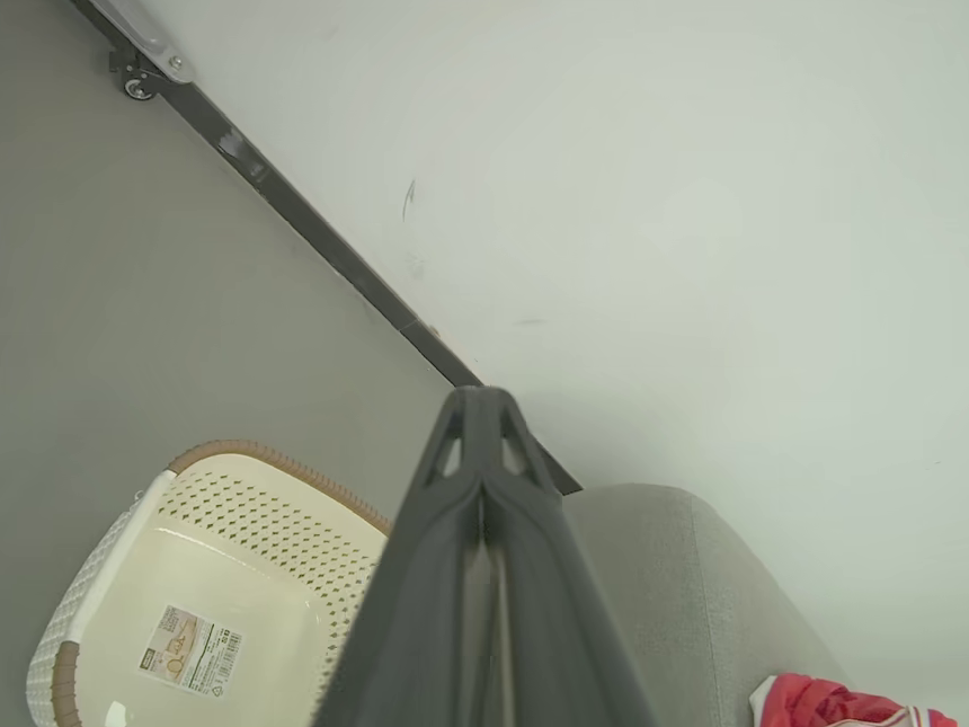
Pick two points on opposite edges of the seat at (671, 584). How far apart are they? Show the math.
True size ≈ 29.6 cm
Endpoints: (605, 487), (749, 700)
Apparent size = √((749 − 605)² + (700 − 487)²) = 257 px
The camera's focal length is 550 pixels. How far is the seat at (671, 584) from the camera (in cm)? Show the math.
Distance from the camera = focal length × true size ÷ apparent size = 550 × 29.6 ÷ 257 = 63.3 cm
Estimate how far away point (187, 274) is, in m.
0.65
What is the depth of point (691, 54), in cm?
62.1
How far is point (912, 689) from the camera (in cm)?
148.5
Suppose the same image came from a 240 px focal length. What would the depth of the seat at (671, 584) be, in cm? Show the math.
Distance from the camera = focal length × true size ÷ apparent size = 240 × 29.6 ÷ 257 = 27.6 cm
